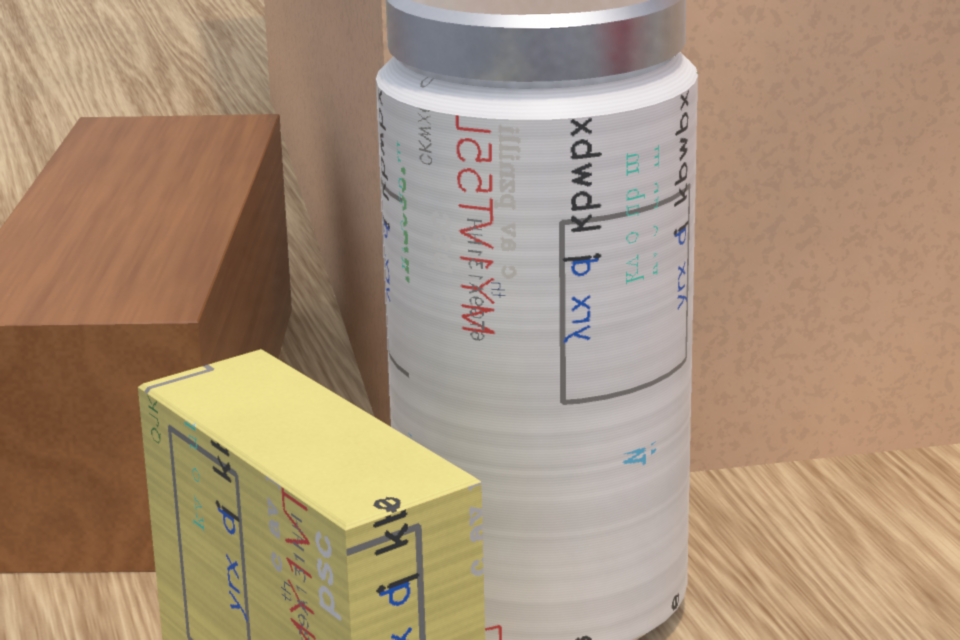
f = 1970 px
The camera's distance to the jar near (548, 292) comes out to 407mm.
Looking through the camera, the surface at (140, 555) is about 489mm away.
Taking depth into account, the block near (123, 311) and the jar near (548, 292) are 119mm apart.
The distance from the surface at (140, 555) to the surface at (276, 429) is 137mm.
